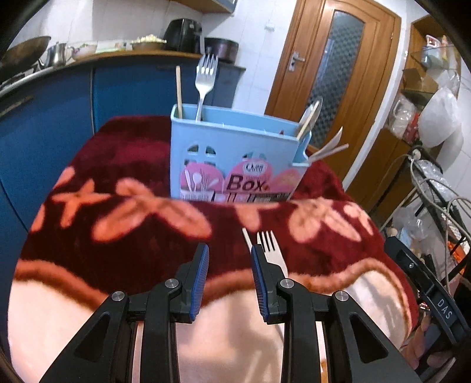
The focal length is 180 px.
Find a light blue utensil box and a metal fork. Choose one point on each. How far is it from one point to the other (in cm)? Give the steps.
Light blue utensil box: at (232, 156), depth ≈ 19.6 cm
Metal fork: at (206, 68), depth ≈ 18.7 cm
Offset across the image ≈ 12.6 cm
Depth offset = 19.6 − 18.7 = 0.9 cm
Total distance = √(offset across the image² + depth offset²) = √(12.6² + 0.9²) = 12.6 cm
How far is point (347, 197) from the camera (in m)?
0.341
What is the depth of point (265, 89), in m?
1.256
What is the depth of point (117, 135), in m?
0.320
